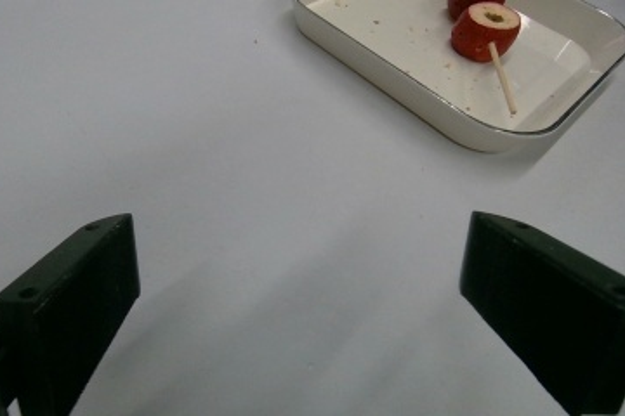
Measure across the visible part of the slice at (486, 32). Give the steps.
True size: about 3.0 cm
Edge pixels: (456, 19), (510, 43)
Size in the image = sqrt((510 - 456)^2 + (43 - 19)^2) = 59 px
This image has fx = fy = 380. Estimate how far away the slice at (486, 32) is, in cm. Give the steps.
Depth = focal length * true size / size in the image = 380 * 3.0 / 59 = 19.3 cm
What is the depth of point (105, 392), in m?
0.104
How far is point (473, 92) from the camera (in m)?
0.188
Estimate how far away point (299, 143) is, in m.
0.161
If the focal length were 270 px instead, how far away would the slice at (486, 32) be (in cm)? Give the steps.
Depth = focal length * true size / size in the image = 270 * 3.0 / 59 = 13.7 cm
